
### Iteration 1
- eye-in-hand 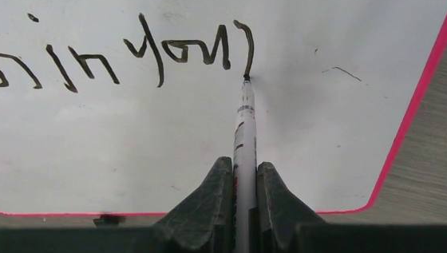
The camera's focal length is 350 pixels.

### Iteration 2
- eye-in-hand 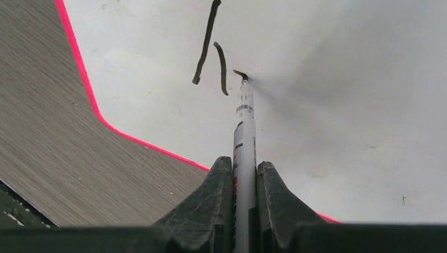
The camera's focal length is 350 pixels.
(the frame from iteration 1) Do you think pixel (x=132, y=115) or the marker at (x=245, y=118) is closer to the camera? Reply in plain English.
The nearer one is the marker at (x=245, y=118).
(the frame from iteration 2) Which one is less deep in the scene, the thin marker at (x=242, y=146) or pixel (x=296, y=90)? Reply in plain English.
The thin marker at (x=242, y=146) is nearer.
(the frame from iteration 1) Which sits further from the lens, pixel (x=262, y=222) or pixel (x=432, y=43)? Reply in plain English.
I think pixel (x=432, y=43).
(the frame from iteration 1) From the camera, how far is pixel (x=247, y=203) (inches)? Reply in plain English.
About 4.4 inches.
